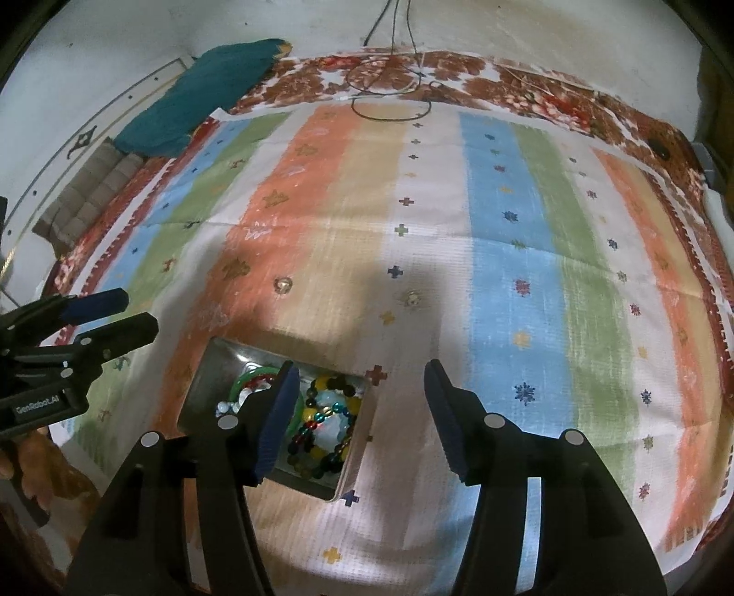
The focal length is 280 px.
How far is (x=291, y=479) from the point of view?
0.183 m

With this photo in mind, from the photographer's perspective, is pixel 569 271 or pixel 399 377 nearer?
pixel 399 377

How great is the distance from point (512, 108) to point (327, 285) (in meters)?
0.635

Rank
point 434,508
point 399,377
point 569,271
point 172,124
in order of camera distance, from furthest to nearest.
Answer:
1. point 172,124
2. point 569,271
3. point 399,377
4. point 434,508

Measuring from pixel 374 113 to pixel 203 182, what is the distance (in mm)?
373

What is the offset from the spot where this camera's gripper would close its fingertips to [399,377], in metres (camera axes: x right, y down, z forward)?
(0.029, 0.032, 0.116)

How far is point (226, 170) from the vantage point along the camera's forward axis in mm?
451

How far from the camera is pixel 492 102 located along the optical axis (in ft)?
1.696

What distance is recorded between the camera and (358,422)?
173mm

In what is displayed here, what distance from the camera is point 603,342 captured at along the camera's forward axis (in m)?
0.232

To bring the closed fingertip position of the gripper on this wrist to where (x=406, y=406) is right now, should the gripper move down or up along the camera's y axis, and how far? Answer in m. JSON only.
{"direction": "down", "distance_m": 0.055}

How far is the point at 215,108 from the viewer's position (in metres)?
0.581

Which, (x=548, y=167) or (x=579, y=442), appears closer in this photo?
(x=579, y=442)

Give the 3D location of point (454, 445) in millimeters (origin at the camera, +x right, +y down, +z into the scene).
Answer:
(27, 44, 75)

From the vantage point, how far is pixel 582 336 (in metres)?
0.240

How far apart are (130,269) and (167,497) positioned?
0.476m

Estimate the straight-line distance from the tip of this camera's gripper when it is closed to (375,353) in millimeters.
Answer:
131

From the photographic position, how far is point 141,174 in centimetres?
52.9

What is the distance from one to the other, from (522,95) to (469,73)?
0.533 feet

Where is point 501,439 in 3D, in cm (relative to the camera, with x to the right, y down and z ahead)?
(3.9, 4.0, 6.7)

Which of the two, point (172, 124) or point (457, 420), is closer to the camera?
point (457, 420)

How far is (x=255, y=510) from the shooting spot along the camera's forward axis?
7.19 inches

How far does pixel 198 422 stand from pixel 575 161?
710 mm

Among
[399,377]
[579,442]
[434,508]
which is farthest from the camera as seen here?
[399,377]

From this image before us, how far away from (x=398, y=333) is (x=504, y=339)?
0.346 feet

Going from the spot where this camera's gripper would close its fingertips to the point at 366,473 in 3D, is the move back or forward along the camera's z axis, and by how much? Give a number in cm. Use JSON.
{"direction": "forward", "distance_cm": 7.4}

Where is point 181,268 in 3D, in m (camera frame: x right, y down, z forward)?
(-0.259, -0.045, 0.335)
